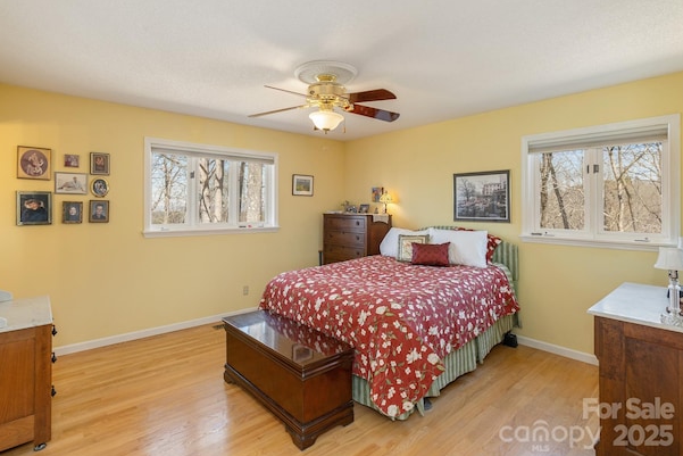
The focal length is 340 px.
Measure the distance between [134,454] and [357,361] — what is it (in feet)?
4.46

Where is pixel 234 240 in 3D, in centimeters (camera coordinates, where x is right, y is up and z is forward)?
(-135, -16, 430)

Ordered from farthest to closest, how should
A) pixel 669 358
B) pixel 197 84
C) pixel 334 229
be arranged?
pixel 334 229, pixel 197 84, pixel 669 358

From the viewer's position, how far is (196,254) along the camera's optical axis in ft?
13.1

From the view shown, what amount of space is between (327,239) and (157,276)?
2.23 meters

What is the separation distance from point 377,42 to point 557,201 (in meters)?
2.47

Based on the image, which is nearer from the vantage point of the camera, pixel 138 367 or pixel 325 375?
pixel 325 375

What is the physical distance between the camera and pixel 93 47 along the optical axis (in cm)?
221

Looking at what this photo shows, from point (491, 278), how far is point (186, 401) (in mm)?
2691

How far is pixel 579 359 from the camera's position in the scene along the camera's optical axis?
319 cm

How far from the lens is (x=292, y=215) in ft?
15.9

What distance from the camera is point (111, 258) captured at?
11.3 feet

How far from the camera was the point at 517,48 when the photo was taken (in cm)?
226

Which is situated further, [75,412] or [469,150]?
[469,150]

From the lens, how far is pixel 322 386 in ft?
6.82

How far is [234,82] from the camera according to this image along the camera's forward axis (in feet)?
9.35

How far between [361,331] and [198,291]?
8.37ft

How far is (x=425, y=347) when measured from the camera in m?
2.11

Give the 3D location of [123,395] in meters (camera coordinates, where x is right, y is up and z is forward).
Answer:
(-1.61, -1.23, 2.52)

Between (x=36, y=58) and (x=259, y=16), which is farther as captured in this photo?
(x=36, y=58)

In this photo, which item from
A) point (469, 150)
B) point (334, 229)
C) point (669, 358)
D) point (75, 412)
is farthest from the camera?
point (334, 229)

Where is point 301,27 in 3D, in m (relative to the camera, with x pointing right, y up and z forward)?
(-0.23, 1.17, 1.98)

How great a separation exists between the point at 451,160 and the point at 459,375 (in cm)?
241
